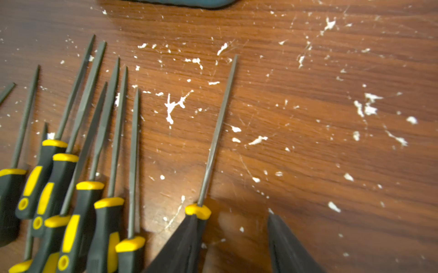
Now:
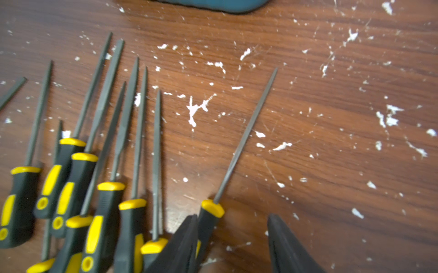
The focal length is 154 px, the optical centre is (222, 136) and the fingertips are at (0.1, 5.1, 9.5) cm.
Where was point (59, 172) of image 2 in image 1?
[40, 172]
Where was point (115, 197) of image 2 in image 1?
[93, 196]
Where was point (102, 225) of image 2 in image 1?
[79, 224]
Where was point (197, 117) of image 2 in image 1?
[174, 115]
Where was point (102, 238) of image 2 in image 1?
[79, 237]
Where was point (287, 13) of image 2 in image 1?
[264, 5]
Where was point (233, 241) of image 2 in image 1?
[209, 239]
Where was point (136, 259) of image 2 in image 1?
[110, 257]
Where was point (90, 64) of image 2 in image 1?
[74, 67]
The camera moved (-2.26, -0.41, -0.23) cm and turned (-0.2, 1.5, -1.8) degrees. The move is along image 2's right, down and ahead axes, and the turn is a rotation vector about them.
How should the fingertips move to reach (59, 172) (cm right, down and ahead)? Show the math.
In image 1: (40, 172)
Lens distortion: small
Without the rotation = (40, 172) rotated by (0.2, -1.5, 1.8) degrees = (29, 167)
Disparity in x = 29 - 59 = -30 px
Pixels from centre = 29 - 222 = -193 px
Depth = (focal length * move right - pixels from centre * move ahead) / disparity = (154 * (-2.26) - (-193) * (-0.23)) / (-30) = (-348.04 - 44.39) / (-30) = -392.43 / (-30) = 13.1 cm
Right of the camera ≈ -13.9 cm
Down from the camera ≈ 2.8 cm
From the fingertips = (right, down, depth) - fingertips = (-13.9, 2.8, 13.1) - (0.1, 5.1, 9.5) = (-14.0, -2.3, 3.6) cm
Between the fingers? no
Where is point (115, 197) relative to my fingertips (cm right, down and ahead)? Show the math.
In image 1: (93, 196)
Lens distortion: small
Without the rotation = (93, 196) rotated by (0.2, -1.5, 1.8) degrees = (84, 193)
Disparity in x = 84 - 115 = -31 px
Pixels from centre = 84 - 222 = -138 px
Depth = (focal length * move right - pixels from centre * move ahead) / disparity = (154 * (-2.26) - (-138) * (-0.23)) / (-31) = (-348.04 - 31.74) / (-31) = -379.78 / (-31) = 12.3 cm
Right of the camera ≈ -8.6 cm
Down from the camera ≈ 4.5 cm
From the fingertips = (right, down, depth) - fingertips = (-8.6, 4.5, 12.3) - (0.1, 5.1, 9.5) = (-8.7, -0.6, 2.8) cm
Between the fingers? no
